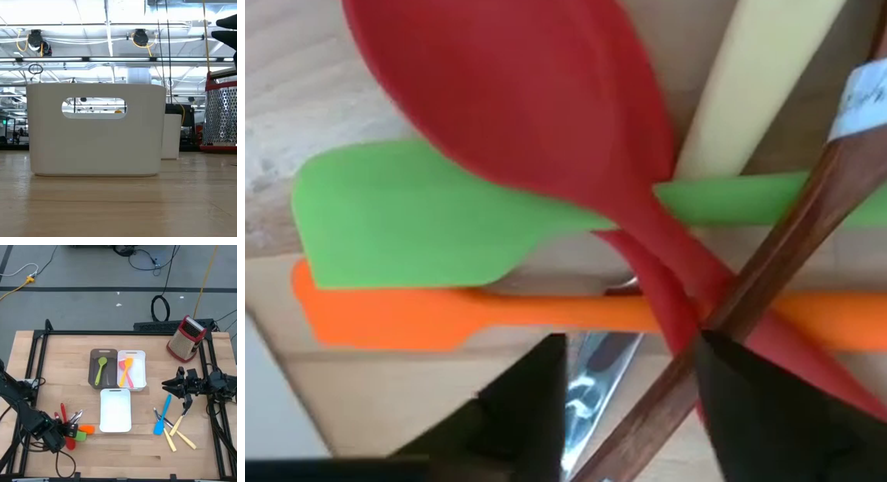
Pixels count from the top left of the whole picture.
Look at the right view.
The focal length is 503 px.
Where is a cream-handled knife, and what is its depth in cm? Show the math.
Pixel: (764, 55)
Opposite edges: (720, 49), (789, 91)
Apparent size = √((789 − 720)² + (91 − 49)²) = 81 px
Actual size ≈ 1.7 cm
Depth = focal length × actual size / apparent size = 503 × 1.7 / 81 = 10.6 cm
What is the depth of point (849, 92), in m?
0.099
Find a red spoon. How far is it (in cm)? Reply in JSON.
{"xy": [531, 117], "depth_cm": 10.6}
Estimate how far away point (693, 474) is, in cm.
18.0
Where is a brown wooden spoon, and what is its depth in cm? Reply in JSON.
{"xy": [825, 178], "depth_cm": 10.0}
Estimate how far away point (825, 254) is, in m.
0.131
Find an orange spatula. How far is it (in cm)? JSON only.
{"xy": [547, 315], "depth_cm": 14.7}
